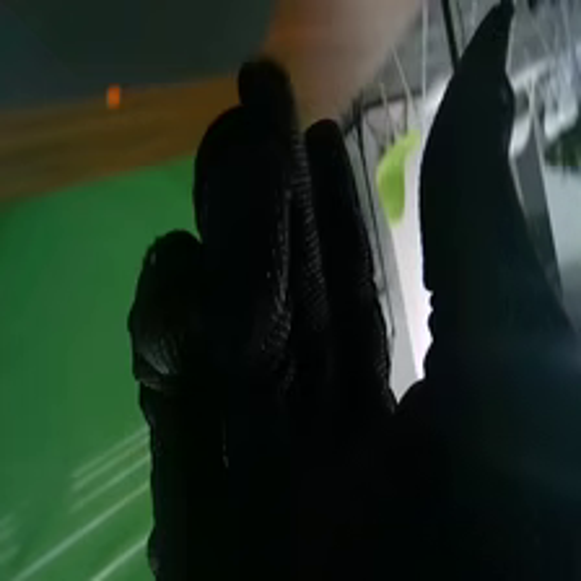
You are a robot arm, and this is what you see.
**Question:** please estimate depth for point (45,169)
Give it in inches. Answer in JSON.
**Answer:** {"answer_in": 12.8}

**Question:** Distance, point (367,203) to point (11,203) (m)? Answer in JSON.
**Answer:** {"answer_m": 2.703}

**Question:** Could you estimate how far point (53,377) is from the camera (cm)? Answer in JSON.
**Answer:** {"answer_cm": 37.8}

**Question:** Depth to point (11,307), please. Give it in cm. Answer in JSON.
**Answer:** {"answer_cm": 35.9}

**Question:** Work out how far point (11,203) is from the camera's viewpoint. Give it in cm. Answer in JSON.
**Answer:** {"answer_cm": 34.5}

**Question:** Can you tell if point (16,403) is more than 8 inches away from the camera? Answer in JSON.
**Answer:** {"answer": true}

